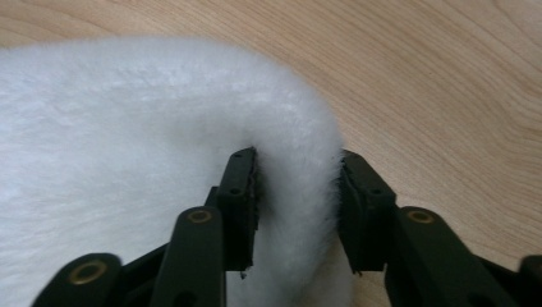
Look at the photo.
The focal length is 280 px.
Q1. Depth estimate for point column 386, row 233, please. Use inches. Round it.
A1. 3 inches.

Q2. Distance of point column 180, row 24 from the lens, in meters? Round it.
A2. That's 0.13 meters.

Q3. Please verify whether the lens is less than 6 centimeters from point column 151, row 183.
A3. No

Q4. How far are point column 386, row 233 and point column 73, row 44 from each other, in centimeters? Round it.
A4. About 14 centimeters, straight-line.

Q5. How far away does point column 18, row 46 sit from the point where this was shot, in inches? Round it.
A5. 5 inches.

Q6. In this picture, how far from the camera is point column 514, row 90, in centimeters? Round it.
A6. Point column 514, row 90 sits about 12 centimeters away.

